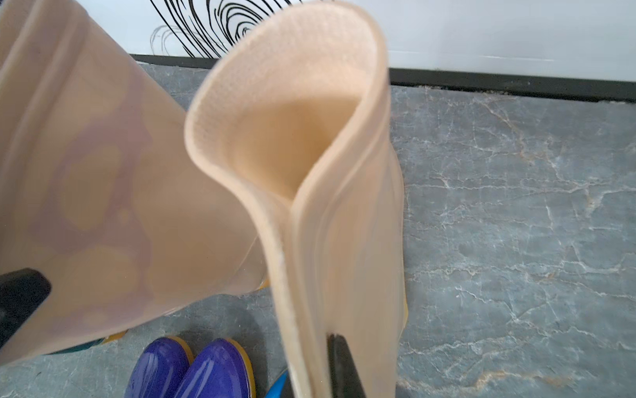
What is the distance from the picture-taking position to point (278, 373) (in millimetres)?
310

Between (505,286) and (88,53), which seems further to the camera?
(505,286)

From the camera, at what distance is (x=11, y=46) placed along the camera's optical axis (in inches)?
4.80

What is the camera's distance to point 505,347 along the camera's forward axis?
258 millimetres

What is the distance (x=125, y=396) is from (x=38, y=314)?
0.271 meters

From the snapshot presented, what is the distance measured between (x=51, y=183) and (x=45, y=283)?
43mm

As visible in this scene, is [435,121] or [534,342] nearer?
[534,342]

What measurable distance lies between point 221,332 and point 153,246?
0.715ft

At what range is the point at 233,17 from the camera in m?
0.393

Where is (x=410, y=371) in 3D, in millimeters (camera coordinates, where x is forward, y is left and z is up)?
(275, -98, -170)

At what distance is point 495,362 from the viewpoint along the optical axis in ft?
0.845

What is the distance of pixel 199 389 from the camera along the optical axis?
0.287 metres

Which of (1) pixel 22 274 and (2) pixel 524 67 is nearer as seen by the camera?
(1) pixel 22 274

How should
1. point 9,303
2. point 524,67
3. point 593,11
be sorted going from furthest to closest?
point 524,67, point 593,11, point 9,303

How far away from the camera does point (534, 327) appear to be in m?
0.255

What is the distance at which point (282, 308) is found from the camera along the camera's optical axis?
2.76 inches

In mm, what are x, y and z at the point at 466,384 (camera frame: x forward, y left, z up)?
(260, -148, -173)

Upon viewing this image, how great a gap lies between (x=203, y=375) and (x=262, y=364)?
0.214ft

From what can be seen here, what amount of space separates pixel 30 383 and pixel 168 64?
544 mm

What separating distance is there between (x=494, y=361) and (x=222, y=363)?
284mm

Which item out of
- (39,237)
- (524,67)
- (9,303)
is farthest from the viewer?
(524,67)

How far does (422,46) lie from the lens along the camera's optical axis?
337 millimetres

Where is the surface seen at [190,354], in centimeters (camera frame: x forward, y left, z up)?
(33.2, 16.2, -18.3)
